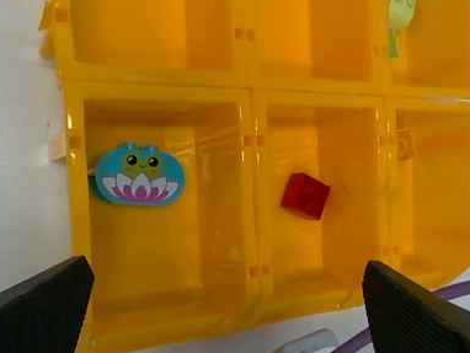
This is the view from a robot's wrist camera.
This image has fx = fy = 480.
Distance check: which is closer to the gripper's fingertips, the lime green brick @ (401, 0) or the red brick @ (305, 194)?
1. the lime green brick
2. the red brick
2

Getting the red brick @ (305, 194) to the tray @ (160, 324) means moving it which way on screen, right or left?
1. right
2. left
2

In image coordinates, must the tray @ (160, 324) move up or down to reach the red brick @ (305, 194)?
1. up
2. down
1

